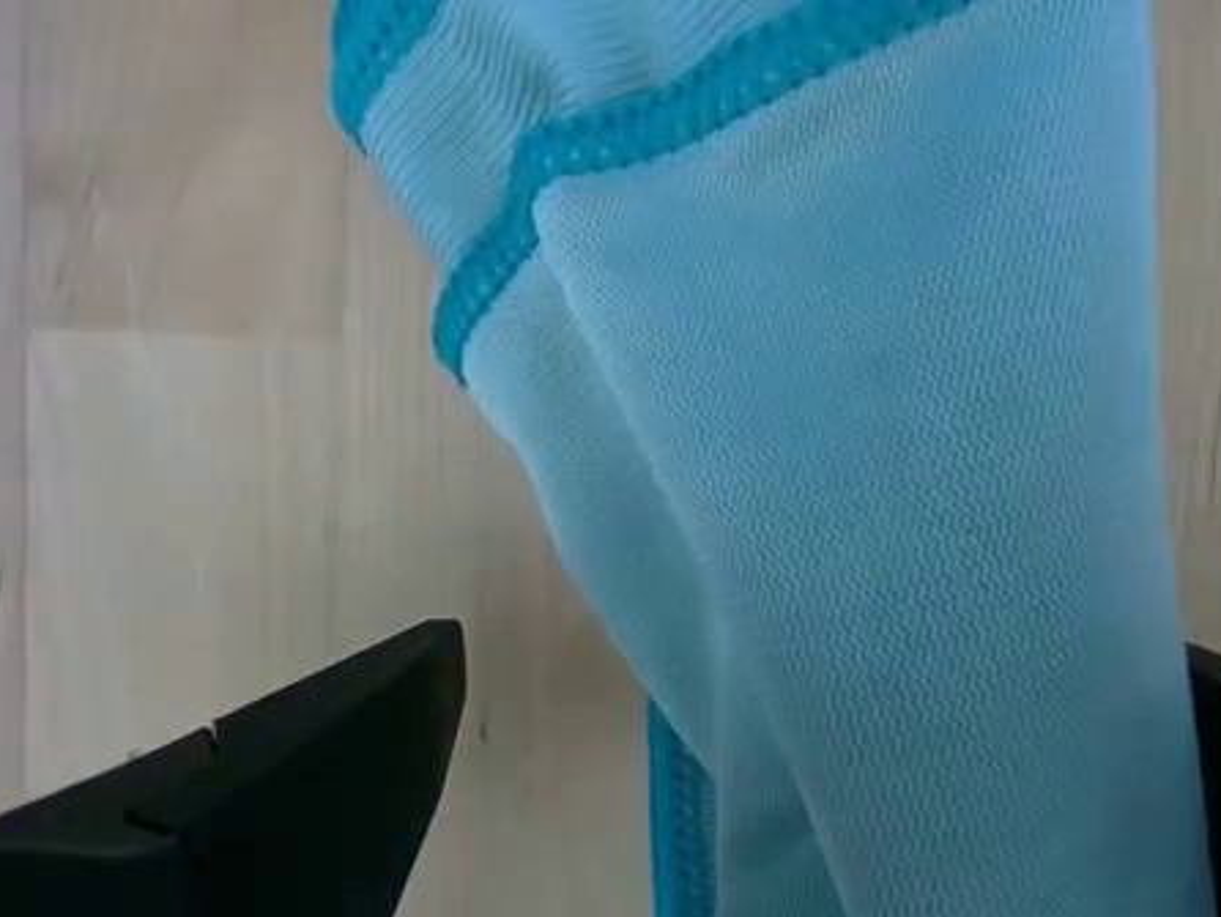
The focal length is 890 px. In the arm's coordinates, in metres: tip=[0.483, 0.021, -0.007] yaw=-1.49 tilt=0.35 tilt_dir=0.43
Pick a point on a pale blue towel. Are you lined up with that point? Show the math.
Pale blue towel: pixel (858, 494)
Going straight down, the gripper lands at: (782, 656)
Error right in the image ≈ 0.008 m
Error up in the image ≈ 0.020 m
Image right, in the arm's axes = (cos(yaw), sin(yaw)) = (cos(-1.49), sin(-1.49)) = (0.081, -0.997)
Image up, in the arm's axes = (-sin(yaw), cos(yaw)) = (0.997, 0.081)
Move = error right × image right + error up × image up = 0.008 × (0.081, -0.997) + 0.020 × (0.997, 0.081) = (0.021, -0.006) m
New position = tip + move = (0.483, 0.021) + (0.021, -0.006) = (0.504, 0.015) m
Distance to move = √(0.021² + (-0.006)²) = 0.022 m
Lined up (within 0.02 m)? 0.022 ≥ 0.02, so no
